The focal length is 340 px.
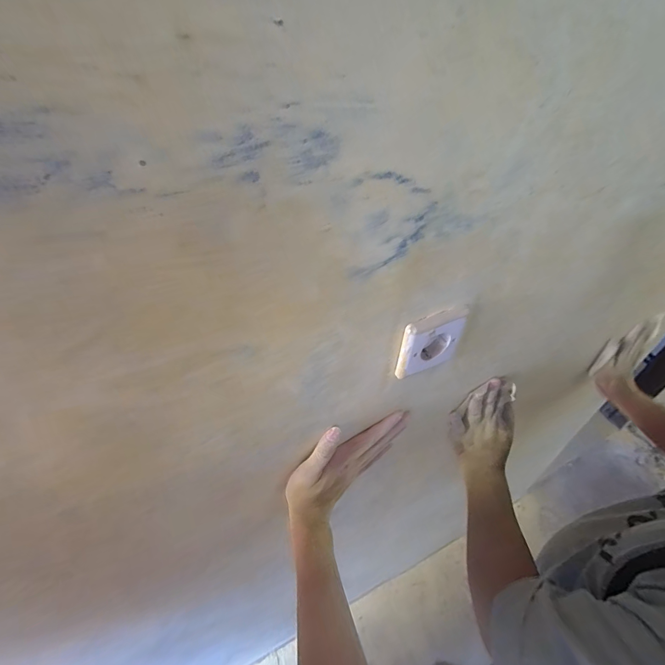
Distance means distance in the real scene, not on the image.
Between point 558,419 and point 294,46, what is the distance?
102.4 centimetres

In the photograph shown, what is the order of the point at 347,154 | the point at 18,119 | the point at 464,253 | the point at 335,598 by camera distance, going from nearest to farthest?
1. the point at 18,119
2. the point at 347,154
3. the point at 464,253
4. the point at 335,598

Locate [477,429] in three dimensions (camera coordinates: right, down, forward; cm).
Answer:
(23.8, 15.9, 56.6)

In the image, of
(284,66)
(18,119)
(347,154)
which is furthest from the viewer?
(347,154)

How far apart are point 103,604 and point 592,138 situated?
0.71 m

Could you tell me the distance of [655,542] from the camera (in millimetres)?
368

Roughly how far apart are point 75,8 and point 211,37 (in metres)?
0.05

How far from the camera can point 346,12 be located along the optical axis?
15.8cm

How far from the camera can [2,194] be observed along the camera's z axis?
0.15 metres

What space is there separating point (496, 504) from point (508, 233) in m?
0.43

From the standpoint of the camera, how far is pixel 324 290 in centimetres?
26.3

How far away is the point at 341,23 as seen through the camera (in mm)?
160

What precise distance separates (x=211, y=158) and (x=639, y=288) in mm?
688

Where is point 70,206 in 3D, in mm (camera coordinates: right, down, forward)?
(-121, -58, 160)

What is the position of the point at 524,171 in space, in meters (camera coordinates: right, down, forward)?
(0.154, -0.129, 0.276)

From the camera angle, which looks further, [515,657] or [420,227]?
[515,657]

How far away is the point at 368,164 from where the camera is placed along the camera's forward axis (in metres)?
0.21

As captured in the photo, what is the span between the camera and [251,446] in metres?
0.35

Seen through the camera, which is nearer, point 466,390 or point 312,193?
point 312,193

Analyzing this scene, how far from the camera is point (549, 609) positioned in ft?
1.19

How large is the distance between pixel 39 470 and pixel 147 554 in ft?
0.68

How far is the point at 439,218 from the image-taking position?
0.27 meters

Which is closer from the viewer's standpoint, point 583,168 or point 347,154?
point 347,154
